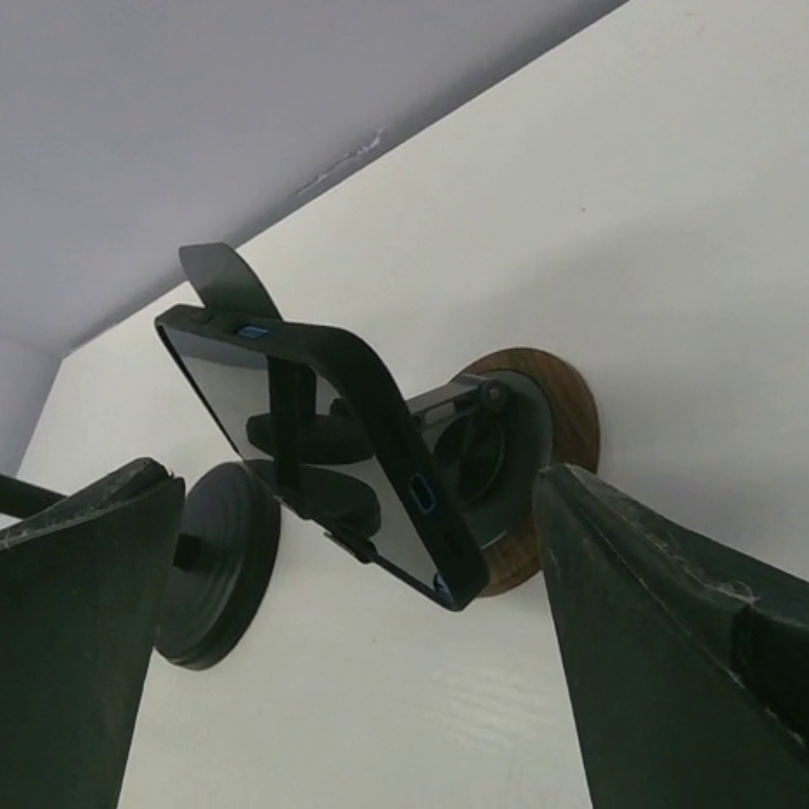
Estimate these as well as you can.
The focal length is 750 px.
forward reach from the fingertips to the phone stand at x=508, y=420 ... 7.9 cm
